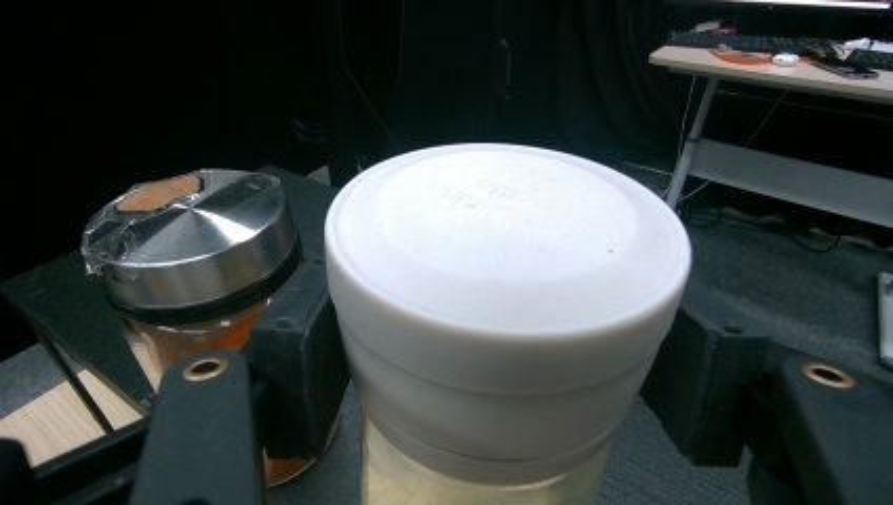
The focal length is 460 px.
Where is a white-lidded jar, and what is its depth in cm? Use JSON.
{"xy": [506, 306], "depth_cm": 5.9}
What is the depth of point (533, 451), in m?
0.068
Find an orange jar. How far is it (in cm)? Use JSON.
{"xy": [194, 261], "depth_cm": 11.6}
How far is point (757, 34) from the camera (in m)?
1.588
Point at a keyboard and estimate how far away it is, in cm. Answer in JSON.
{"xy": [767, 45], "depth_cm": 140.2}
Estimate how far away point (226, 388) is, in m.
0.063
